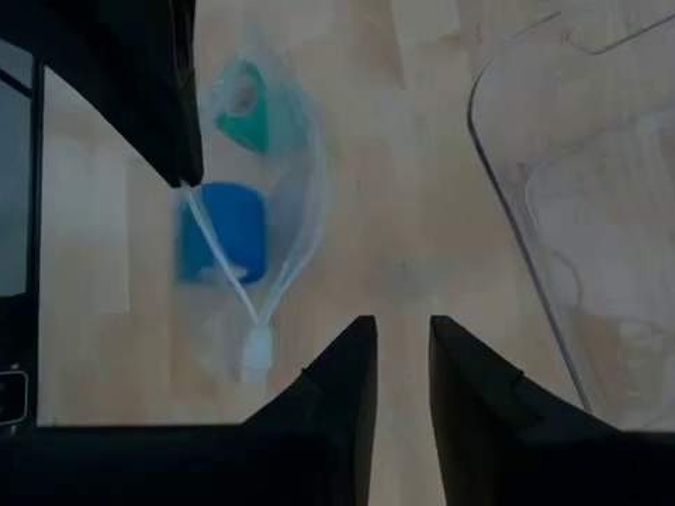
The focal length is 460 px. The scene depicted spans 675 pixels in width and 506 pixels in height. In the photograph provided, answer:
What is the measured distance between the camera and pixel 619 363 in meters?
0.223

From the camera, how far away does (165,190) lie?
0.384m

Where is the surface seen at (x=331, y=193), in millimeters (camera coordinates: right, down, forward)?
(-4, -41, 313)

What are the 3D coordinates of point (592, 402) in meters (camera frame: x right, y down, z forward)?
(0.130, 0.076, 0.225)

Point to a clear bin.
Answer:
(629, 211)

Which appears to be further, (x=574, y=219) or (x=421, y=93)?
(x=421, y=93)

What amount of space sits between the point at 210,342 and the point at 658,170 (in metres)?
0.301

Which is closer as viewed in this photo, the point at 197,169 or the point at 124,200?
the point at 197,169

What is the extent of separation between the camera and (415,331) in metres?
0.271

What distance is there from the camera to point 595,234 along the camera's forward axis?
238 millimetres

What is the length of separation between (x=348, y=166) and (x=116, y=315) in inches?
9.16

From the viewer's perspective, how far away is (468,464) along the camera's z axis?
0.070 metres

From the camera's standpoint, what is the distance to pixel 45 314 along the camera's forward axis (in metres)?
0.421

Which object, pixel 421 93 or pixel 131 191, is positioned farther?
pixel 131 191

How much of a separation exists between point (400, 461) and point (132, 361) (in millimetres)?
227

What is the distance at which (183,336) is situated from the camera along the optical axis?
34.7 centimetres

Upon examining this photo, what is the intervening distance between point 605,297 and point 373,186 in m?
0.151

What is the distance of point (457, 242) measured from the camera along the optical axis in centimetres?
27.0
